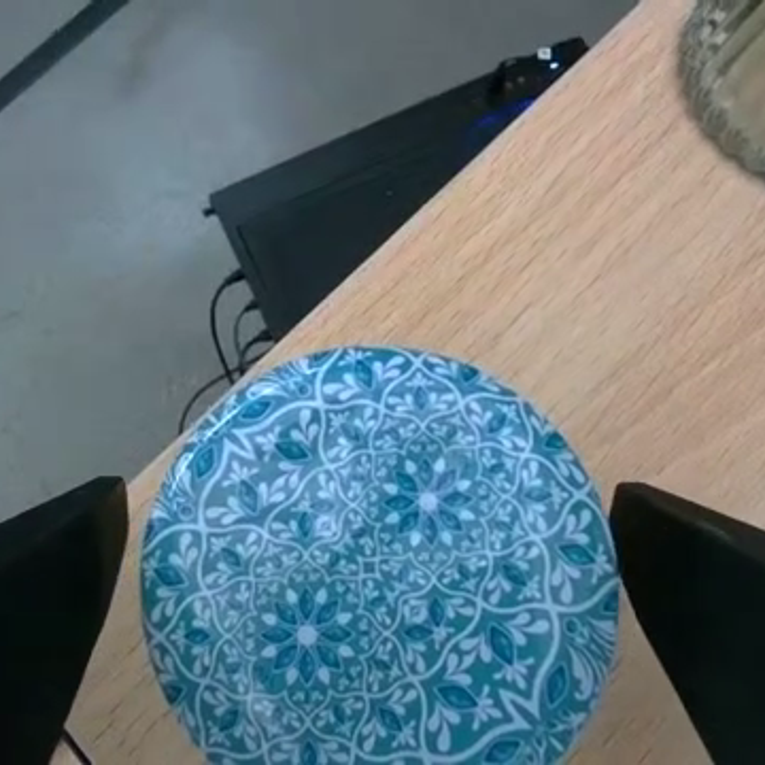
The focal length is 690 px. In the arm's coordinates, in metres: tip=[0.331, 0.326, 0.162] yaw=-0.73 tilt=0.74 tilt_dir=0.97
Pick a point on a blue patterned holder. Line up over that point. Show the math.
Blue patterned holder: pixel (383, 557)
Spot straight below the gripper: (364, 510)
Gap right in the image ≈ 0.002 m
Gap up in the image ≈ -0.011 m
Image right, in the arm's axes = (cos(yaw), sin(yaw)) = (cos(-0.73), sin(-0.73)) = (0.745, -0.667)
Image up, in the arm's axes = (-sin(yaw), cos(yaw)) = (0.667, 0.745)
Move = gap right × image right + gap up × image up = 0.002 × (0.745, -0.667) + (-0.011) × (0.667, 0.745) = (-0.006, -0.010) m
New position = tip + move = (0.331, 0.326) + (-0.006, -0.010) = (0.325, 0.316) m
Distance to move = √((-0.006)² + (-0.010)²) = 0.012 m
Already lined up (within 0.02 m)? 0.012 < 0.02, so yes
